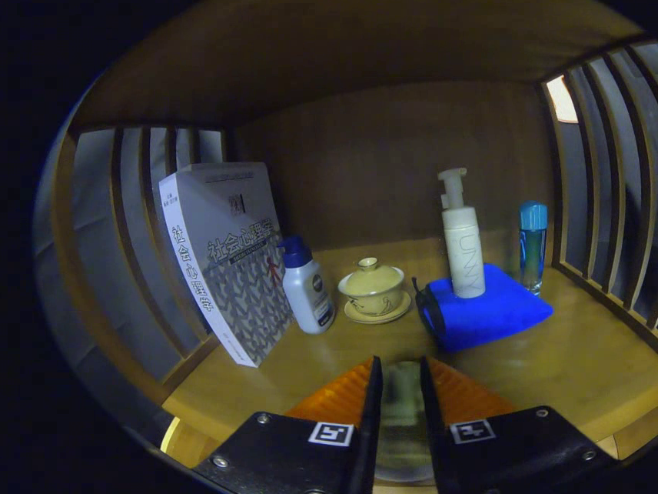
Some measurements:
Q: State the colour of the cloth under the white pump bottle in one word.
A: Blue
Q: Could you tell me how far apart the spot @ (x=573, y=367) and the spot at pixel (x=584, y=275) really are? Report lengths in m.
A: ~0.17 m
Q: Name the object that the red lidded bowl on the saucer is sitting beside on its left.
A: The lidded bowl is pale yellow, not red; a white and blue bottle is on its left.
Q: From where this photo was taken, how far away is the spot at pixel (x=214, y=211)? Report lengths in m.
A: ~0.23 m
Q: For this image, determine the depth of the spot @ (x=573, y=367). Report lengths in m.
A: ~0.11 m
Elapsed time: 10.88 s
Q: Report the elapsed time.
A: 10.88 s
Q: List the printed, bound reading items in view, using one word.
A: Book
